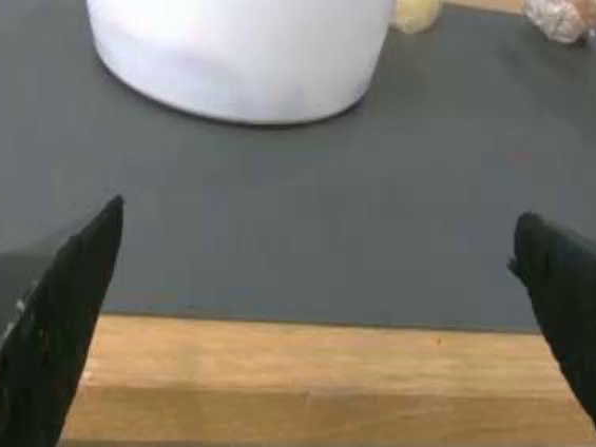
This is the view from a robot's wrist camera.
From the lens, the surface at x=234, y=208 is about 23.0 centimetres away.
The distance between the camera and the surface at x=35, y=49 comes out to 30.7 centimetres.
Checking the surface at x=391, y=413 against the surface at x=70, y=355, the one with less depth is the surface at x=70, y=355.
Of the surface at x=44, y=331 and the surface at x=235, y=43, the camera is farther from the surface at x=235, y=43.
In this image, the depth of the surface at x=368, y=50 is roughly 29.9 centimetres.
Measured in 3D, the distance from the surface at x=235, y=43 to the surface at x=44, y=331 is 18.1 centimetres.
